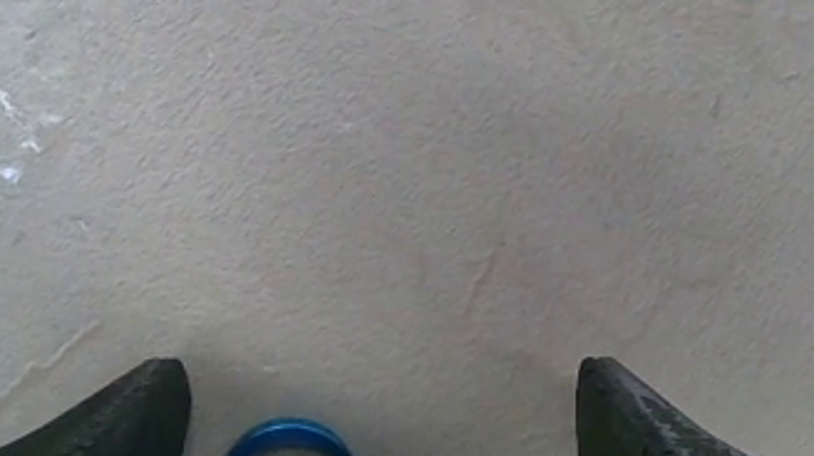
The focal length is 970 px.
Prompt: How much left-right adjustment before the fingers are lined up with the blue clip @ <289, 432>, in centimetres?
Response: Left 1.5cm.

